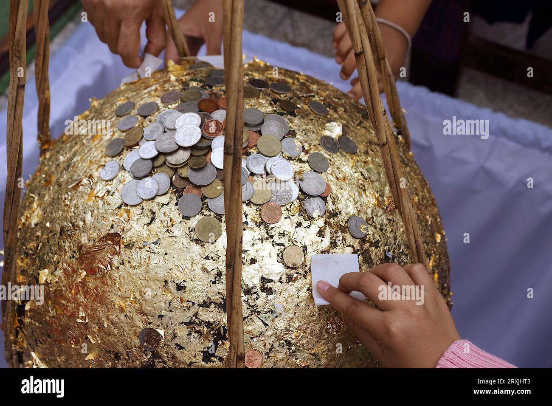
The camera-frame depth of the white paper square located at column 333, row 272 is 53.7 cm.
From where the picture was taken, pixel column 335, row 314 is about 54.1 cm away.
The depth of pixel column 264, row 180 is 54.7 cm.
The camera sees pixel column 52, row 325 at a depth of 56.2 cm.
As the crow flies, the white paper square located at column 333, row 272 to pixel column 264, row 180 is 9.2 cm.
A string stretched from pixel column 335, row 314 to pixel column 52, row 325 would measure 23.4 cm.
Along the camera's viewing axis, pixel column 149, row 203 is 54.4 cm out.
